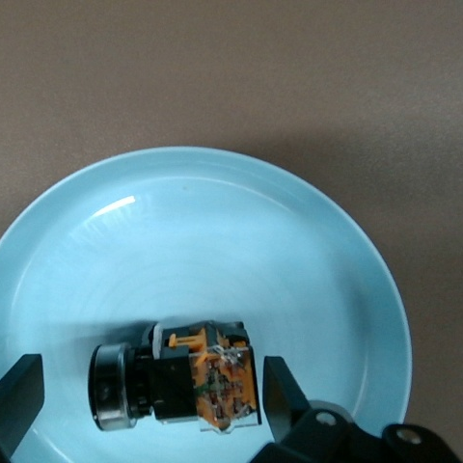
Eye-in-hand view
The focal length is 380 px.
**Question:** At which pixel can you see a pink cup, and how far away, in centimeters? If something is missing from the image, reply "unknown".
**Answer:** unknown

**Question:** Is the light blue plate seen at (194,241) positioned to the left or right of the gripper in this frame? If something is missing from the image, reply "unknown".
**Answer:** right

